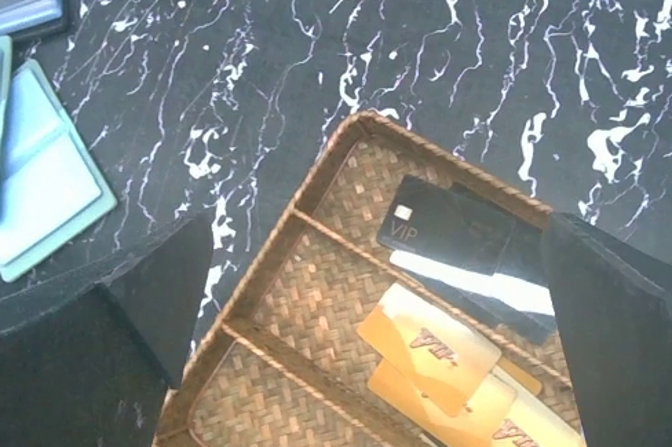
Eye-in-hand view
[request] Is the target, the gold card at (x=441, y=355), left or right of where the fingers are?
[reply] right
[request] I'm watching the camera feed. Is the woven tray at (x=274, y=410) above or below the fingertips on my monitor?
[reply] below
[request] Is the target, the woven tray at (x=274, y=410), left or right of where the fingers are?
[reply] left
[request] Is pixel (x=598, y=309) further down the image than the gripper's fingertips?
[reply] yes
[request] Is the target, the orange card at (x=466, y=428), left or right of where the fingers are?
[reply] right
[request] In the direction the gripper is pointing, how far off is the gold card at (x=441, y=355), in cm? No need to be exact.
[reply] 7 centimetres
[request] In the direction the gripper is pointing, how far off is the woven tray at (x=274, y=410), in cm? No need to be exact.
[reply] 4 centimetres
